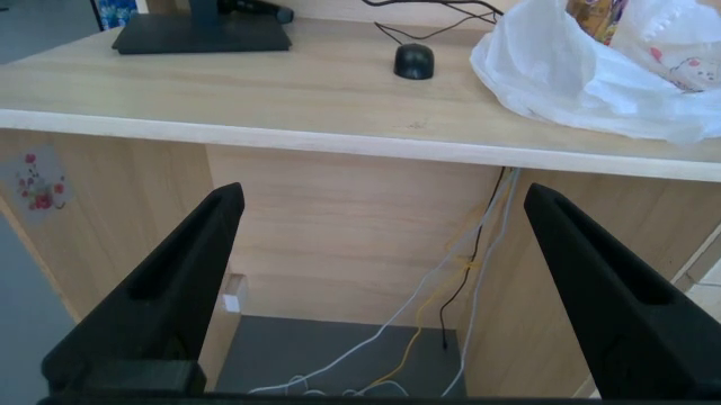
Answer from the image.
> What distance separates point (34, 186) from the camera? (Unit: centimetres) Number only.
45
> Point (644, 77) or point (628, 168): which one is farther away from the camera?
point (628, 168)
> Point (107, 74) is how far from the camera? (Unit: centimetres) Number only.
41
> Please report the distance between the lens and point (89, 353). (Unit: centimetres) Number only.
7
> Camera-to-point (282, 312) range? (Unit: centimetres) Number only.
129
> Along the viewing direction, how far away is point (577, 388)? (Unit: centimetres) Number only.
62
